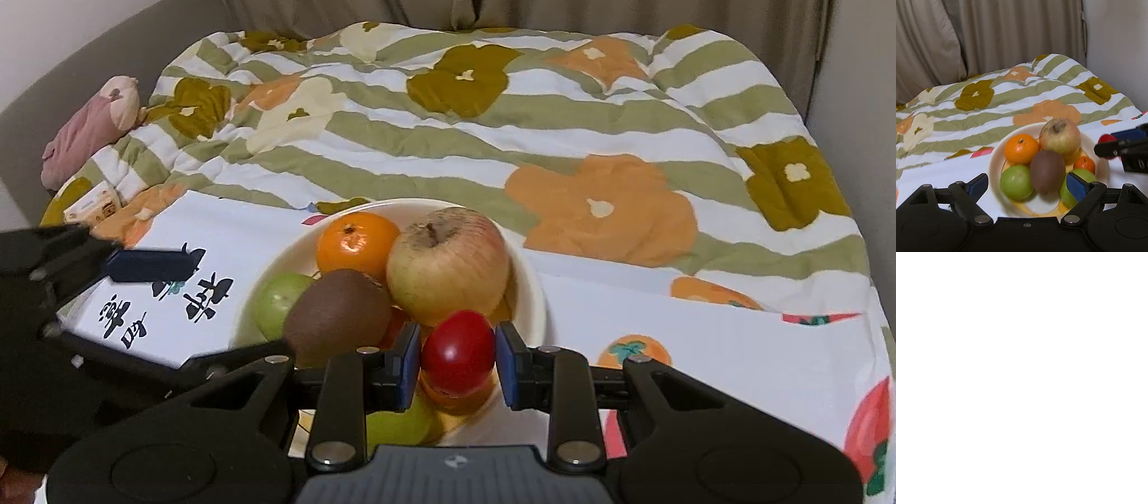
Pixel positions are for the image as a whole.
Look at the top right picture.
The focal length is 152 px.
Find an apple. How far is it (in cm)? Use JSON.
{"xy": [1060, 136], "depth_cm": 22.9}
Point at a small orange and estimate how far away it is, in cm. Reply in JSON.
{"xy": [1084, 164], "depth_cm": 21.9}
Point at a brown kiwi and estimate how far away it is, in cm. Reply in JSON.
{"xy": [1047, 172], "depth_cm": 19.0}
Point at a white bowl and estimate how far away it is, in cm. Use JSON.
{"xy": [993, 160], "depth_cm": 25.3}
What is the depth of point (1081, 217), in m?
0.062
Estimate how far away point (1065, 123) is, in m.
0.239
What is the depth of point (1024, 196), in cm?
20.8
